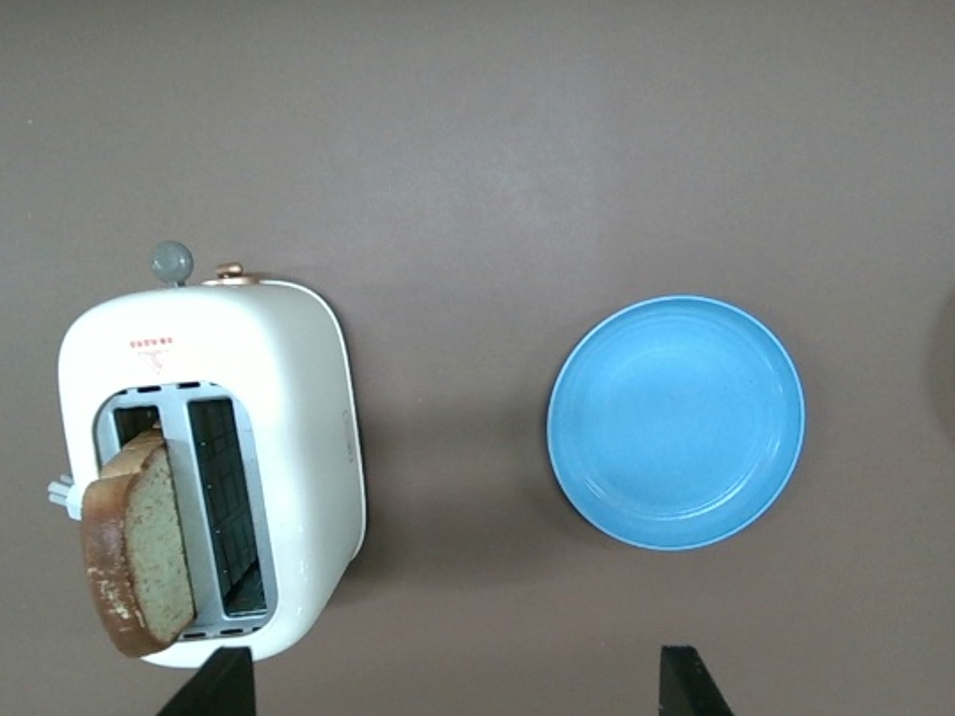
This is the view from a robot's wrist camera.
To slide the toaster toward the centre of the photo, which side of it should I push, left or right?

left

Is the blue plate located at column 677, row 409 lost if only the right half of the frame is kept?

no

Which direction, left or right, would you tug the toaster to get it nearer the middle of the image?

right

